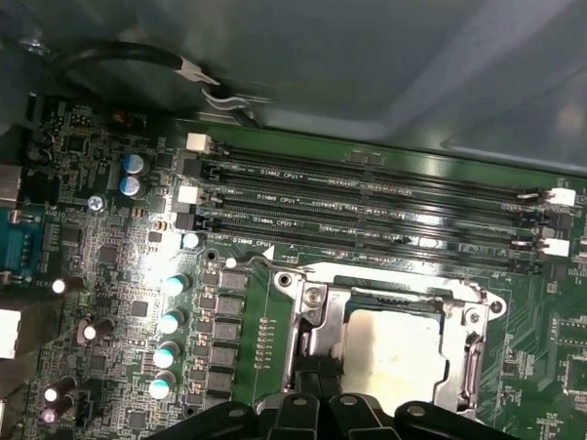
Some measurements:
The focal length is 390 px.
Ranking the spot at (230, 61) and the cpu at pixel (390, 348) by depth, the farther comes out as the cpu at pixel (390, 348).
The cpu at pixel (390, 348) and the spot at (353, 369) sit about 18 millimeters from each other.
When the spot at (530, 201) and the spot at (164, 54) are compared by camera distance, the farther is the spot at (530, 201).
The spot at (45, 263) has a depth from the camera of 160 millimeters.
